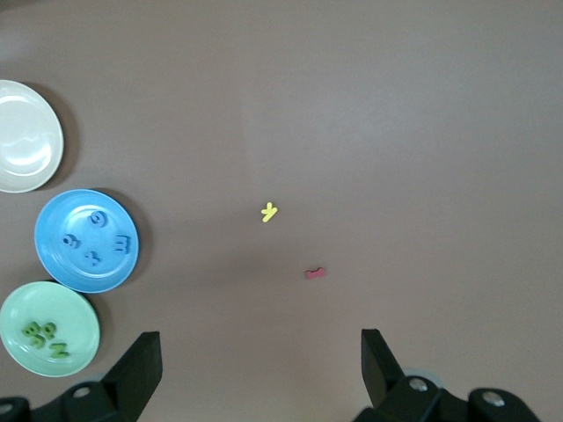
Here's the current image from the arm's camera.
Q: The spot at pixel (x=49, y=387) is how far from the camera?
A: 27.8 inches.
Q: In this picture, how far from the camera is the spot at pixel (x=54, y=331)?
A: 26.7 inches from the camera.
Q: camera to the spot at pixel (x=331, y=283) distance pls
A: Its depth is about 25.3 inches.
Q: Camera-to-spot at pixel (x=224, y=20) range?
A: Approximately 22.9 inches.
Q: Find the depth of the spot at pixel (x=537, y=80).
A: The camera is 22.5 inches from the spot at pixel (x=537, y=80).
